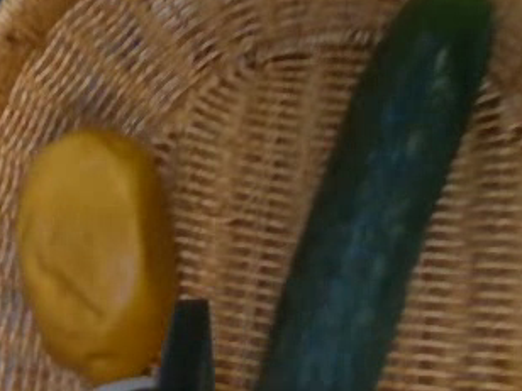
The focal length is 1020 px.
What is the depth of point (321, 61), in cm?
39.7
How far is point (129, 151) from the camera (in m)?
0.366
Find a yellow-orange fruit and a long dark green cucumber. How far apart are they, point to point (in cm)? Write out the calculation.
Yellow-orange fruit: pixel (94, 254), depth ≈ 34.7 cm
Long dark green cucumber: pixel (378, 203), depth ≈ 33.5 cm
Offset in the image plane ≈ 9.7 cm
Depth offset = 34.7 - 33.5 = 1.2 cm
Total distance = √(offset in the image plane² + depth offset²) = √(9.7² + 1.2²) = 9.8 cm
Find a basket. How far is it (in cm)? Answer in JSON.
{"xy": [211, 49], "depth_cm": 40.6}
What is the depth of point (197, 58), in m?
0.407
